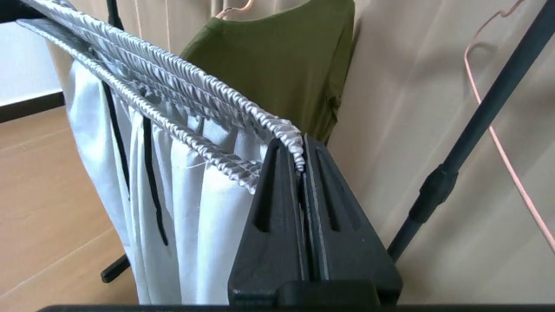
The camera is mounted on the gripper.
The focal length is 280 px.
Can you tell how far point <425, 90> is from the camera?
49.7 centimeters
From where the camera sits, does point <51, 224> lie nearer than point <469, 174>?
no
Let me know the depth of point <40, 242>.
100.9 centimeters
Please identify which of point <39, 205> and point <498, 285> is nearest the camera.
point <498, 285>
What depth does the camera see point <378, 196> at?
67.8 centimeters
